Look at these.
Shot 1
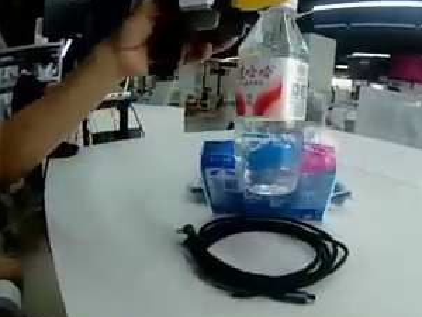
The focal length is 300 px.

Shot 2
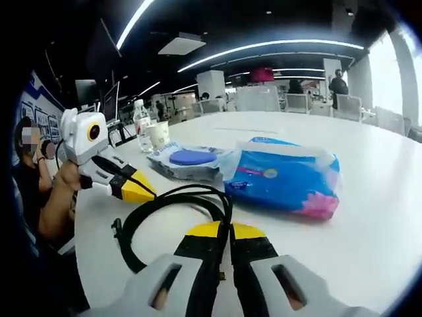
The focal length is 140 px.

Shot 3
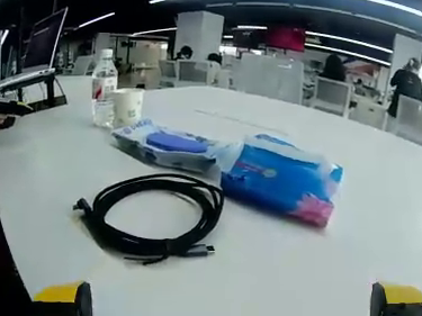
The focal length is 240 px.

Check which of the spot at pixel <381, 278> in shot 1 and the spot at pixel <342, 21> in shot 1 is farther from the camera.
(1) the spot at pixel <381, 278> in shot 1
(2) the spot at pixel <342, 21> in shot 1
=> 2
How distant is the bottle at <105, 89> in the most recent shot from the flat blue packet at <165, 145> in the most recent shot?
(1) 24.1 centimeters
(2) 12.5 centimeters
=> 1
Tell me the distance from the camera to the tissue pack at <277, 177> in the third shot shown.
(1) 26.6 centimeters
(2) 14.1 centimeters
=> 1
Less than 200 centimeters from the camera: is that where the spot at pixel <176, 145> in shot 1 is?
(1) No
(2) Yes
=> 2
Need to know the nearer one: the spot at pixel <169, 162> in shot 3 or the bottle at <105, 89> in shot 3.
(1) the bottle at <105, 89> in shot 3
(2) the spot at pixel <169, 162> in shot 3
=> 2
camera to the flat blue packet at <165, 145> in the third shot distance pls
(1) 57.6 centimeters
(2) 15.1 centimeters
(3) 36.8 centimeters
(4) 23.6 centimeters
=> 3
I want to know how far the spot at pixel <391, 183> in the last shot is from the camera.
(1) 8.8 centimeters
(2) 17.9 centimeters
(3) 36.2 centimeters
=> 3
